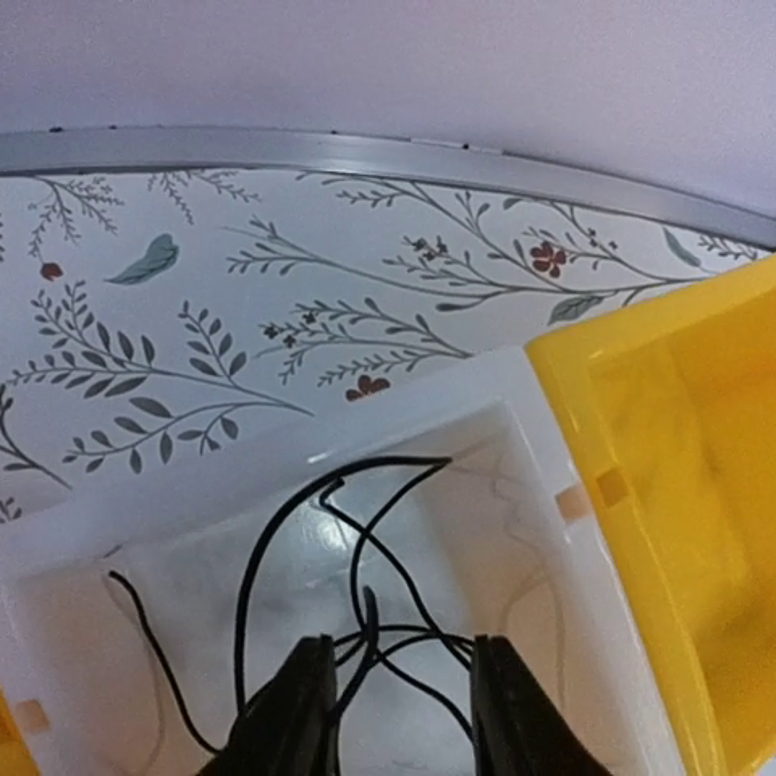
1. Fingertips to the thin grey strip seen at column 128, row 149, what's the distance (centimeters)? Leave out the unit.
21.8
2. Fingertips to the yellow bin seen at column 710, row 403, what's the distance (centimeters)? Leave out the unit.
16.6
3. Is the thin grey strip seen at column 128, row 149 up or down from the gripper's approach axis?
up
